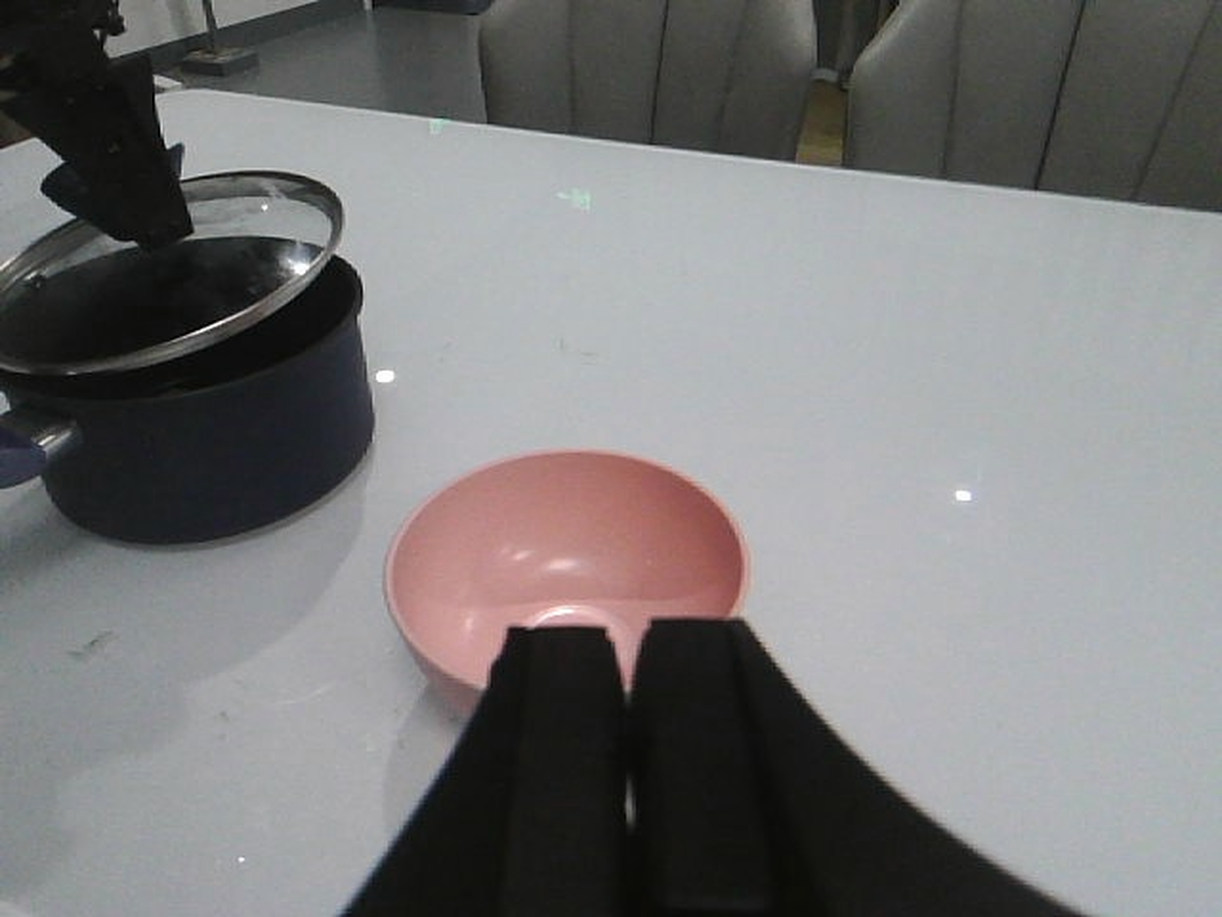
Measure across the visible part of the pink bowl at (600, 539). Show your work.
Actual size ~ 13.3 cm
Edge pixels: (387, 601), (741, 542)
Apparent size = sqrt((741 - 387)**2 + (601 - 542)**2) = 359 px
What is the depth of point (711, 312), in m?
0.635
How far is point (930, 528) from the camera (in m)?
0.451
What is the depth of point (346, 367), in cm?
45.2
